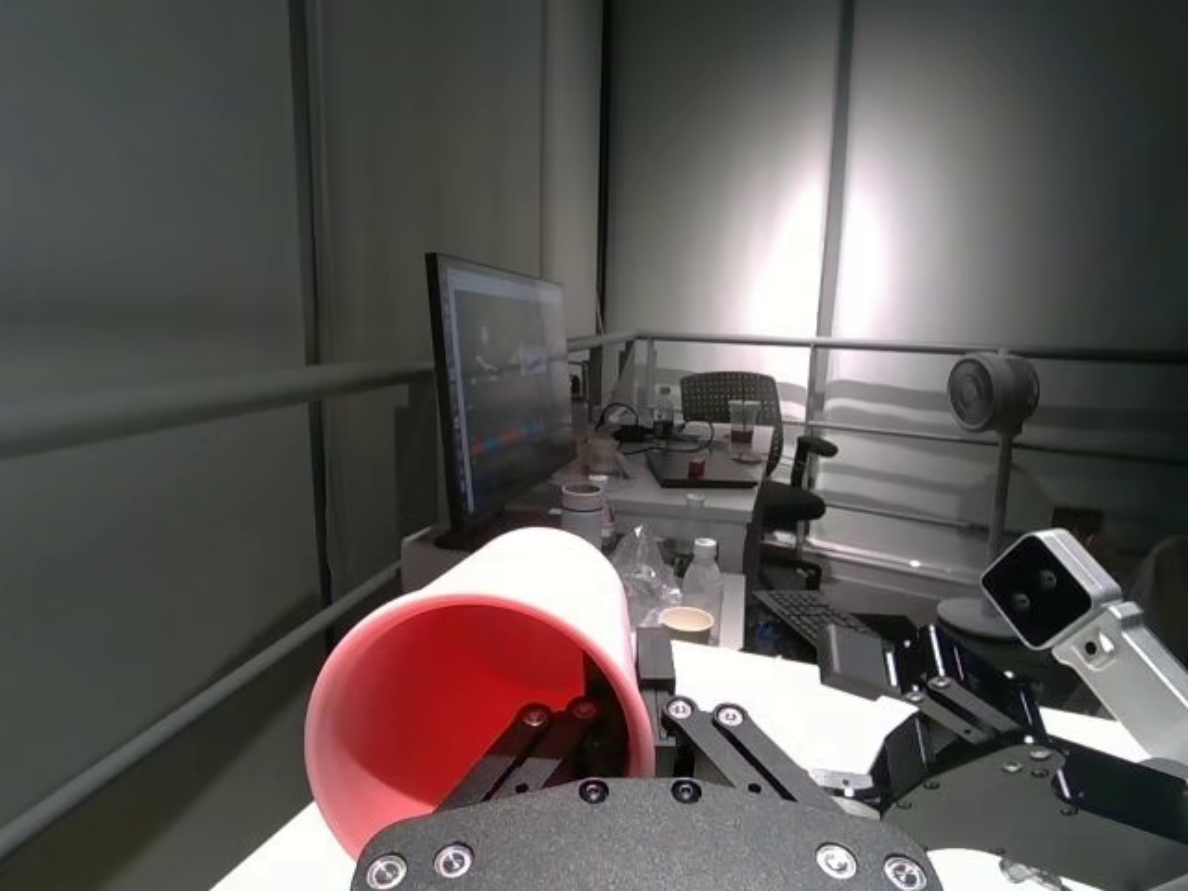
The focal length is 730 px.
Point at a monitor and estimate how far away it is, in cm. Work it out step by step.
Location: (502, 351)
Opposite edges: (494, 270), (512, 498)
Size in pixels = √((512 - 494)² + (498 - 270)²) = 229 px
Actual size ≈ 35.5 cm
Depth = focal length × actual size / size in pixels = 730 × 35.5 / 229 = 113.2 cm
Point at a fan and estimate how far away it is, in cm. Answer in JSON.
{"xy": [992, 385], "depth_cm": 225.4}
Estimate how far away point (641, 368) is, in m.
3.14
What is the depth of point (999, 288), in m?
2.58
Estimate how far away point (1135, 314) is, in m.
2.43
